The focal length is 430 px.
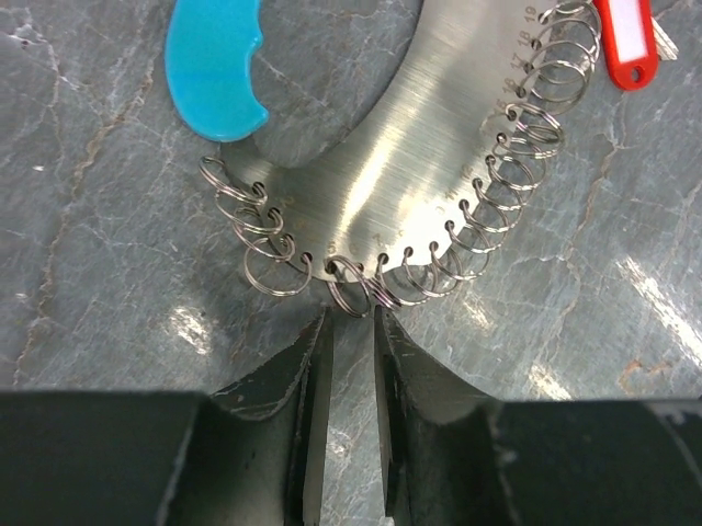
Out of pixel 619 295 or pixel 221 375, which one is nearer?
pixel 221 375

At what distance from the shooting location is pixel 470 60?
0.158m

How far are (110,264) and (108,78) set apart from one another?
0.190 ft

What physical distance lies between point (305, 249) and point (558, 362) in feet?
0.374

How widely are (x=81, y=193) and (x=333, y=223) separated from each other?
0.080 m

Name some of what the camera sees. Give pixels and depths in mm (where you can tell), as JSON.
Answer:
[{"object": "bright cyan grip", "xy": [214, 66], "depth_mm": 136}, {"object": "keyring", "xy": [417, 143]}, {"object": "red tag", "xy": [623, 44], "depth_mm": 169}]

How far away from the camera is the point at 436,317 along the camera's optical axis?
16.2cm

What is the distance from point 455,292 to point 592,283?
6.2cm

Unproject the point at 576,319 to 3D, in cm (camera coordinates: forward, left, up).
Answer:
(17.7, -9.1, -2.3)

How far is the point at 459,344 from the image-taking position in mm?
165

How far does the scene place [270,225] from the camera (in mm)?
145

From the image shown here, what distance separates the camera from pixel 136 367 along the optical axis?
0.139 m

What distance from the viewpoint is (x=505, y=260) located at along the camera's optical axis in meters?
0.167

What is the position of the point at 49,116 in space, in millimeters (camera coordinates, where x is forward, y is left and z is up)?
(129, 93, 45)

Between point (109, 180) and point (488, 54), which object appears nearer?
point (109, 180)

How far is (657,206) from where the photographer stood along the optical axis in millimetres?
182

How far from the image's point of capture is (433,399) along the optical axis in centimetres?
7.7

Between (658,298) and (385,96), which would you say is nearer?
(385,96)
